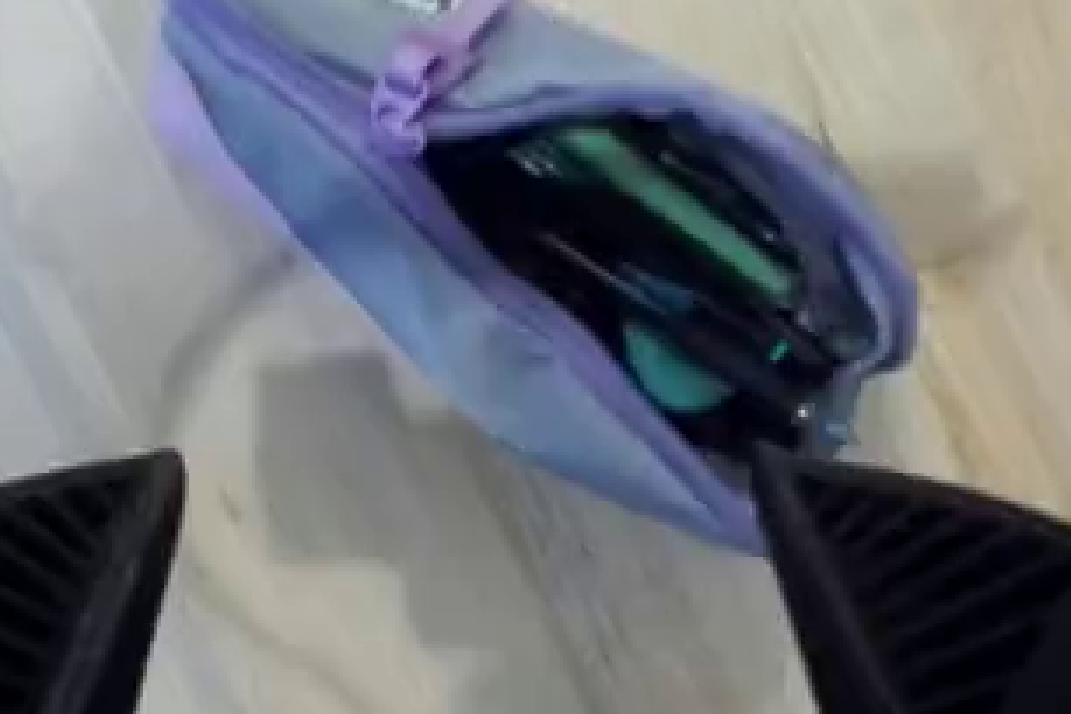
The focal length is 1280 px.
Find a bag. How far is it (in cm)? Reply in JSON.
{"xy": [376, 89], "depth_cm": 28.4}
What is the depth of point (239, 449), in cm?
40.0
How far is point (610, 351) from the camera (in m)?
0.323
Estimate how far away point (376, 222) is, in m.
0.301
